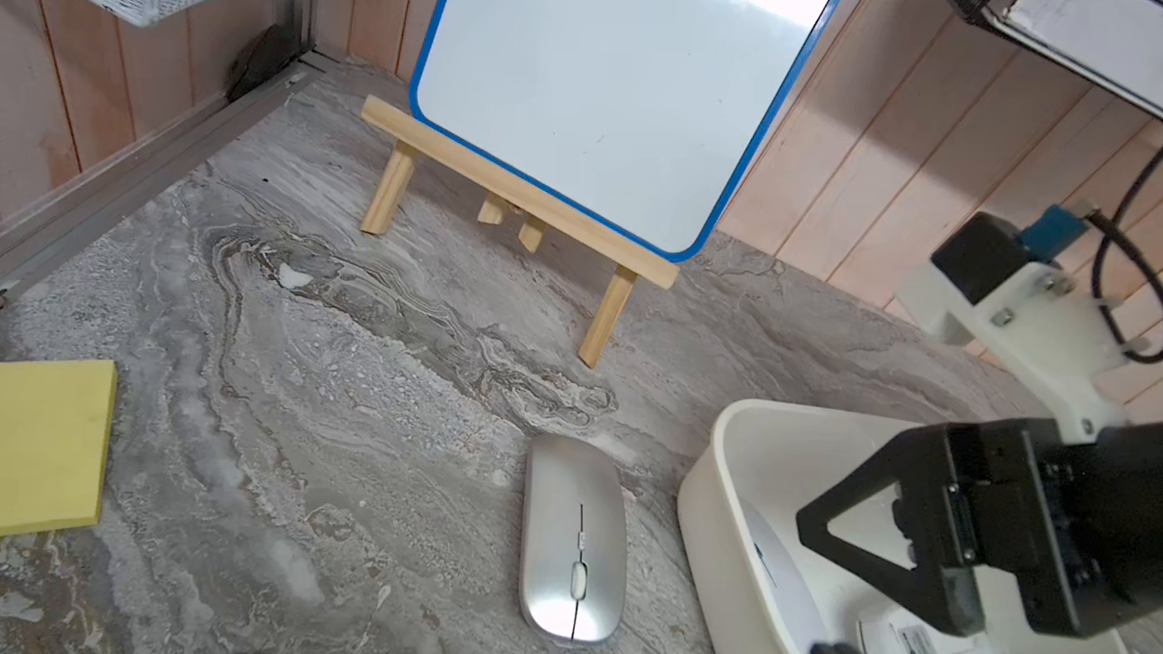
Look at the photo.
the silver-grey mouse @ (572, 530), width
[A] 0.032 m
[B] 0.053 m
B
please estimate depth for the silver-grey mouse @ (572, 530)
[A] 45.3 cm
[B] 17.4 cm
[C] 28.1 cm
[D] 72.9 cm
C
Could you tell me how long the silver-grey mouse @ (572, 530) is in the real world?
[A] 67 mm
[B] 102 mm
B
